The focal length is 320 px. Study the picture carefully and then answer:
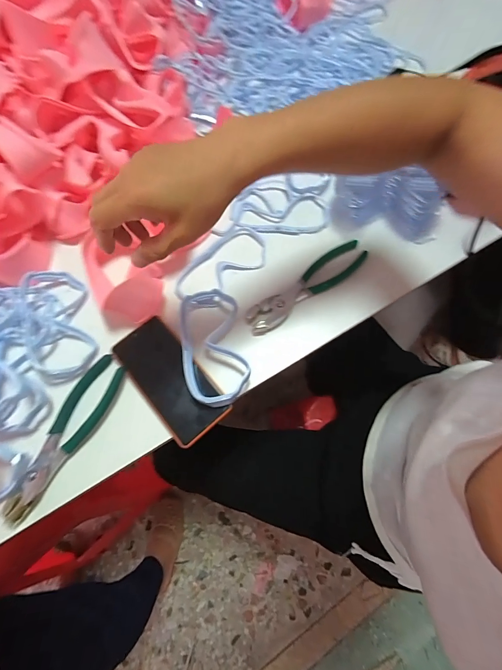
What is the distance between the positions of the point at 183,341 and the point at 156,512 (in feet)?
2.840

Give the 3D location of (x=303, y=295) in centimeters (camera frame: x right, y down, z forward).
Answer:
(7.2, -5.5, 44.9)

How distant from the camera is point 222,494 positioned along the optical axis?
61.0 centimetres

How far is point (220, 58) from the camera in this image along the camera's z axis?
568 millimetres

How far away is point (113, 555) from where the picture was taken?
1.042 m

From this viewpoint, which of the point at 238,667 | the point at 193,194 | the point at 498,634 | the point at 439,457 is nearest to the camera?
the point at 498,634

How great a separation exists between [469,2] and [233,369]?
0.991 meters

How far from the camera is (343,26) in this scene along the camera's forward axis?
0.640 meters

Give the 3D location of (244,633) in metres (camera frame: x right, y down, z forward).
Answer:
(-0.019, 0.881, 0.958)

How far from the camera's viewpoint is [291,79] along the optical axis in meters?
0.576

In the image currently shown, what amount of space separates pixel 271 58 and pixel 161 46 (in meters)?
0.199

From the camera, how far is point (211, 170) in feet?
0.775

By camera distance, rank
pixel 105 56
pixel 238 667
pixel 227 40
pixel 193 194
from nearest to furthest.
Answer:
1. pixel 193 194
2. pixel 105 56
3. pixel 227 40
4. pixel 238 667

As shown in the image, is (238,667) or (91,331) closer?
(91,331)

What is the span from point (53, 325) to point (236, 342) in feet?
0.798

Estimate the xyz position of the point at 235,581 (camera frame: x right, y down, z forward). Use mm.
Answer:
(-47, 757, 995)

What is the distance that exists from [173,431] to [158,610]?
3.245 ft

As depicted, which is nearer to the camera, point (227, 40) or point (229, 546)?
point (227, 40)

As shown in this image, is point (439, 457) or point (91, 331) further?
point (91, 331)

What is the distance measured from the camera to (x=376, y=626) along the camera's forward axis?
3.178ft

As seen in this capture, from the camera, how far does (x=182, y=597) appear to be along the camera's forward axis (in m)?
0.980

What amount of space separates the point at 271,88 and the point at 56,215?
1.382ft

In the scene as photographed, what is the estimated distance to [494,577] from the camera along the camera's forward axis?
18.9cm
